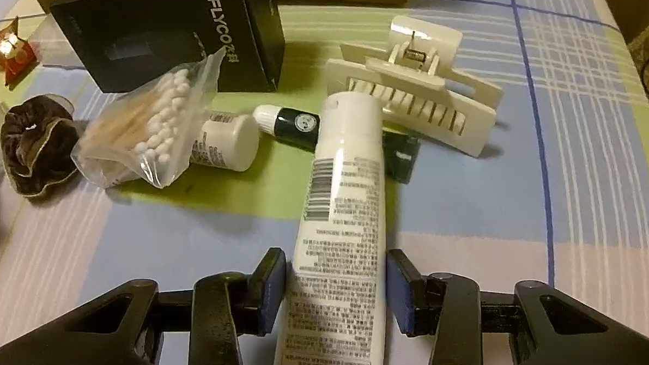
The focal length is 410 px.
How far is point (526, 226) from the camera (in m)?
0.17
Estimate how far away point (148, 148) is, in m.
0.16
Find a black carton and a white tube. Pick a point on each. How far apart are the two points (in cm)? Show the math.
Black carton: at (137, 16), depth ~ 18.6 cm
White tube: at (334, 328), depth ~ 12.0 cm
Difference across the image ~ 16.4 cm
Depth difference = 18.6 - 12.0 = 6.6 cm
Straight-line distance = sqrt(difference across the image**2 + depth difference**2) = sqrt(16.4**2 + 6.6**2) = 17.7 cm
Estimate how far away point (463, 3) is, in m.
0.26
